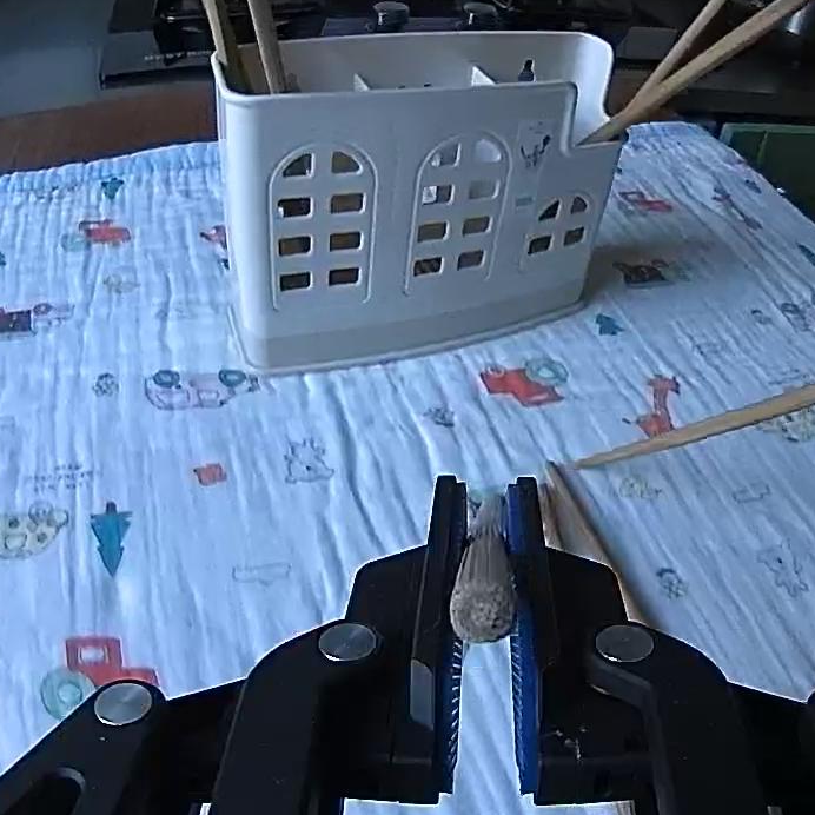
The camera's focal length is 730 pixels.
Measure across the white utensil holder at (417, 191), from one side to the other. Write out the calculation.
Real span: about 15.6 cm
Edges: (411, 33), (436, 348)
Span in the image = sqrt((436 - 411)^2 + (348 - 33)^2) = 316 px
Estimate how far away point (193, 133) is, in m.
0.516
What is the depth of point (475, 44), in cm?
34.2
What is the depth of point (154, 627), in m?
0.231
